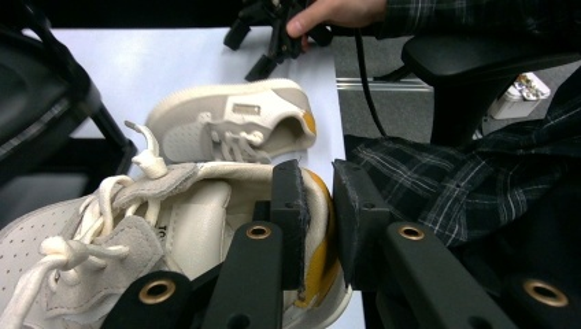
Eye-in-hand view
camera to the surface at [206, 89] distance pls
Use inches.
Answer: About 10.7 inches.
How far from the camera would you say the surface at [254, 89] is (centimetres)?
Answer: I'd estimate 28.4 centimetres.
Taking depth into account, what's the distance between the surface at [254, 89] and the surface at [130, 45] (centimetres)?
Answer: About 29.3 centimetres.
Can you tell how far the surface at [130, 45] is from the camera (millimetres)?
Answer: The camera is 454 millimetres from the surface at [130, 45].
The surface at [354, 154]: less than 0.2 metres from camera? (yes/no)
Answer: no
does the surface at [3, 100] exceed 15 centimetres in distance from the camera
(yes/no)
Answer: yes
